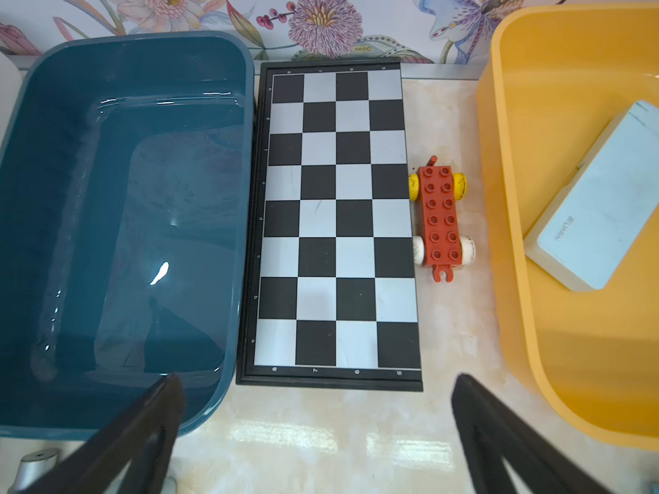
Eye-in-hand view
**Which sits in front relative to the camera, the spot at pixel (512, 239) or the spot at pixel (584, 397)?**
the spot at pixel (512, 239)

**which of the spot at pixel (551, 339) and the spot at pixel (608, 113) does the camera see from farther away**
the spot at pixel (608, 113)

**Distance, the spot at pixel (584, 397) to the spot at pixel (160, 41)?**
51.7 cm

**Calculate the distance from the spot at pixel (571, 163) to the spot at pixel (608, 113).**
7.6 cm

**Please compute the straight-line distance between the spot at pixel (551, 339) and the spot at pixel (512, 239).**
12.1 cm

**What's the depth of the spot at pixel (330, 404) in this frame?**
26.7 cm

